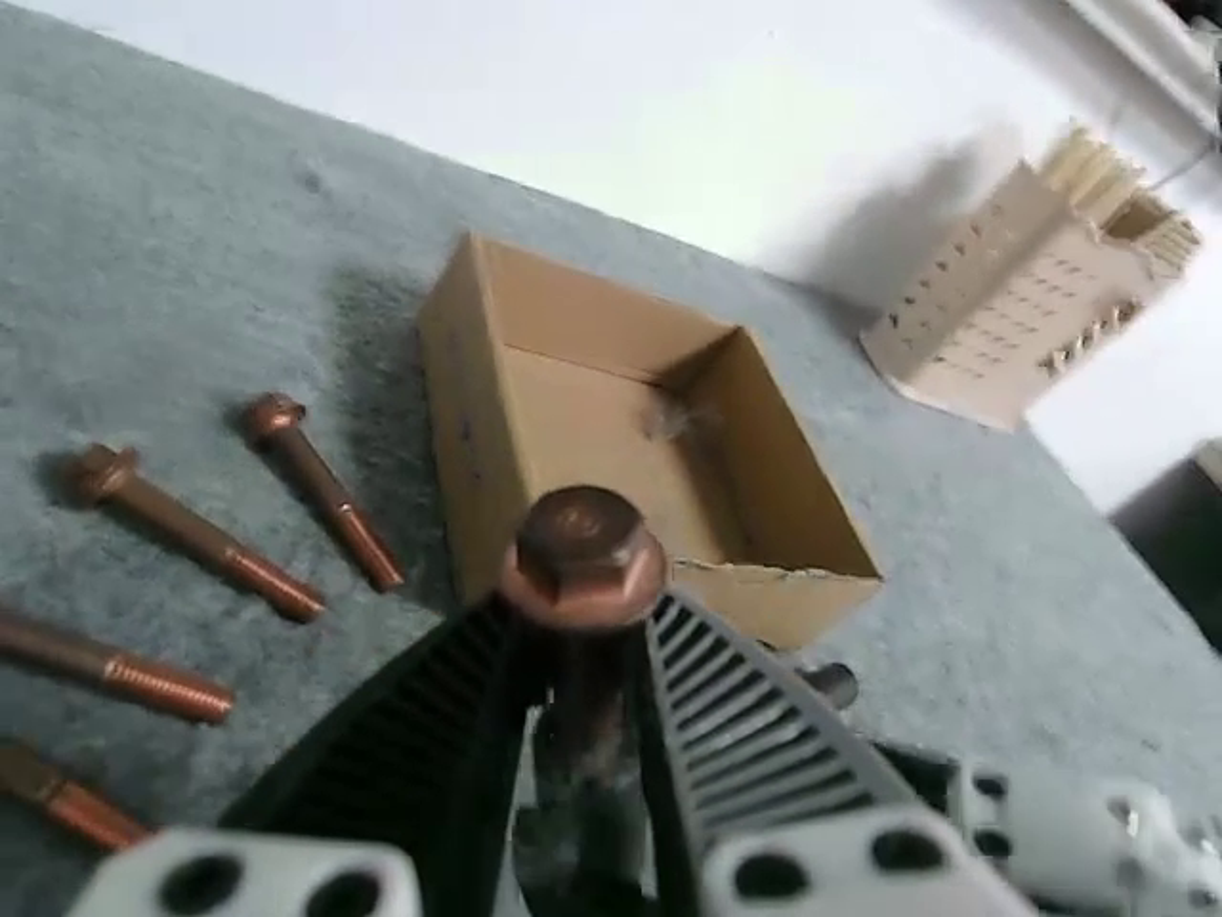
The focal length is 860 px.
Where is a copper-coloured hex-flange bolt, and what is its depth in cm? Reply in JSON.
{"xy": [104, 472], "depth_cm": 23.8}
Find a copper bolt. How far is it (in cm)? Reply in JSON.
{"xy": [159, 686], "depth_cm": 21.1}
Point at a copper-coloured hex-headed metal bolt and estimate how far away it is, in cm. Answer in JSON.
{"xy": [31, 778], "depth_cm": 18.3}
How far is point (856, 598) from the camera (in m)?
0.336
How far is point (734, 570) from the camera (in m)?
0.298
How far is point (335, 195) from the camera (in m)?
0.421
